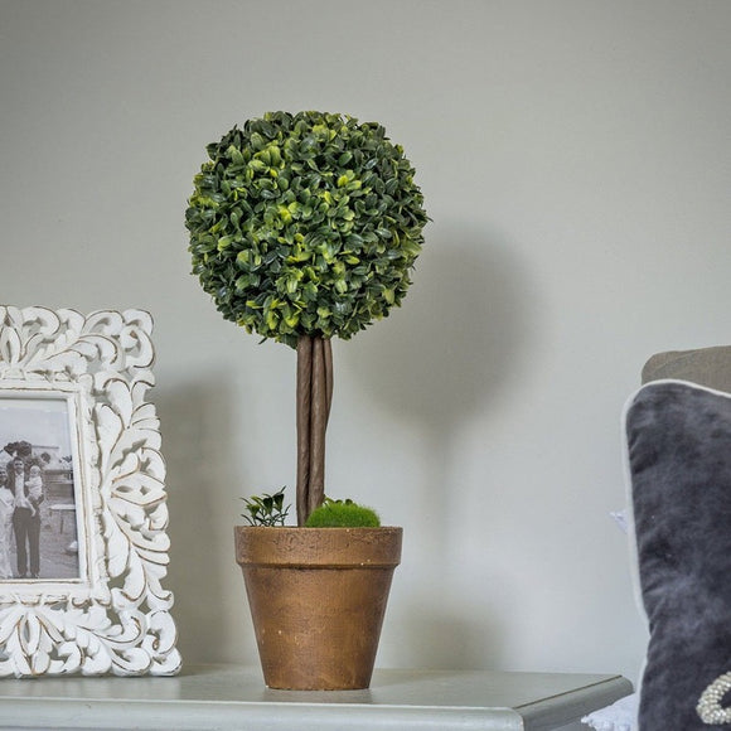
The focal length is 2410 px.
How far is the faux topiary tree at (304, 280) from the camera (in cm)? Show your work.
Endpoints: (193, 178), (323, 493)
Physical size ≈ 24.2 cm
Apparent size = √((323 - 193)² + (493 - 178)²) = 341 px
Distance from the camera = focal length · physical size / apparent size = 2410 · 24.2 / 341 = 171.0 cm
